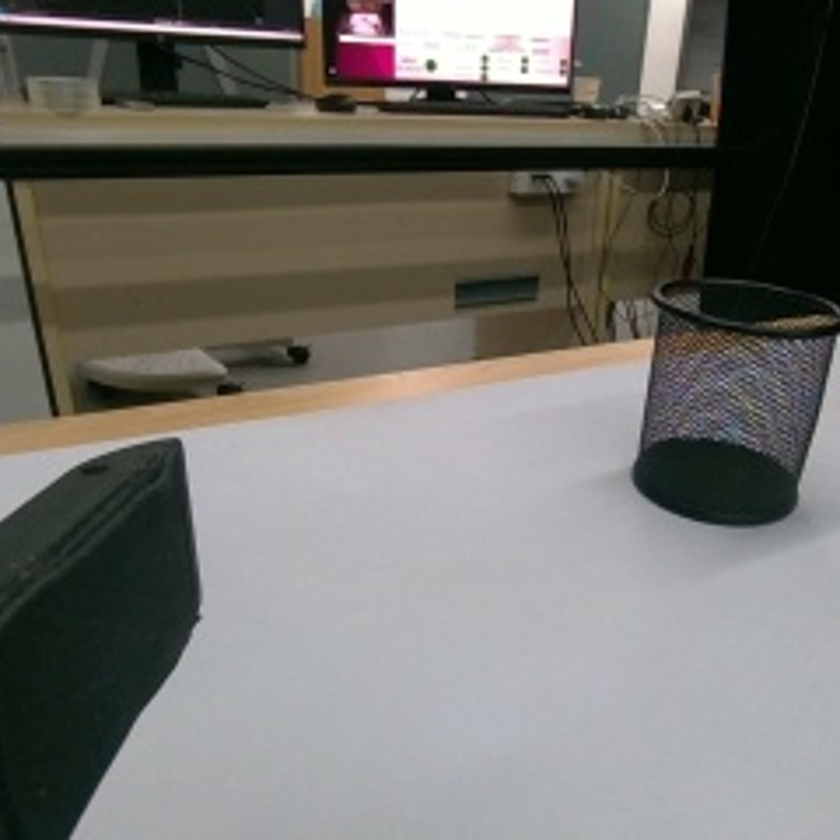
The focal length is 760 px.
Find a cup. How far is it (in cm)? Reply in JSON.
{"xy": [743, 341], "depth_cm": 32.1}
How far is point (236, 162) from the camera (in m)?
1.055
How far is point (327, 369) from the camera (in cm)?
223.1
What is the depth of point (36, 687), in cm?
6.0
